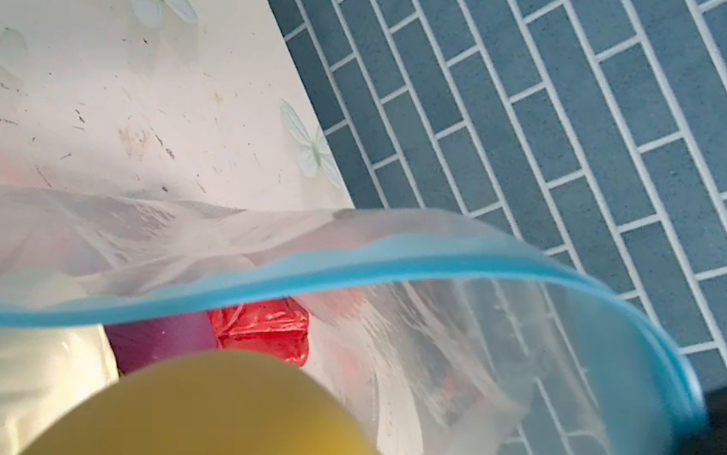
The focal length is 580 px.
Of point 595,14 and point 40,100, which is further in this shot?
point 595,14

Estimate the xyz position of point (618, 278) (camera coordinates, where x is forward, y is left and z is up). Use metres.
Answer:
(0.676, -0.245, -0.049)

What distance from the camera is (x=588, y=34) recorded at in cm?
63.6

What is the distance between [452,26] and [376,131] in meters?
0.136

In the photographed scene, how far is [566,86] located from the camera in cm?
65.1

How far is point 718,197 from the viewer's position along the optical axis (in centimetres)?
63.4

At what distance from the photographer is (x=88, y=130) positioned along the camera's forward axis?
345mm

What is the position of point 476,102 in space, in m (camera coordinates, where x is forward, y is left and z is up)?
(0.682, -0.113, 0.126)

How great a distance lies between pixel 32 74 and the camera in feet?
1.038

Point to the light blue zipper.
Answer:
[302,275]

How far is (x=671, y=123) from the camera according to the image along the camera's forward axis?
632 millimetres

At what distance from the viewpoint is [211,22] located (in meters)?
0.526

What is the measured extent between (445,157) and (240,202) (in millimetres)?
304

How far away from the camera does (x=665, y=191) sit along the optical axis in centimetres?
64.6

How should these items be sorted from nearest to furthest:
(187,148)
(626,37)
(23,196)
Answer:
(23,196) < (187,148) < (626,37)

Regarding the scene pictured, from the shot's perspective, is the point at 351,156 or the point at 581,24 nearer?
the point at 581,24

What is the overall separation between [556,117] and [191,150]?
1.298 ft

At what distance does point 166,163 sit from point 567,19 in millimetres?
434
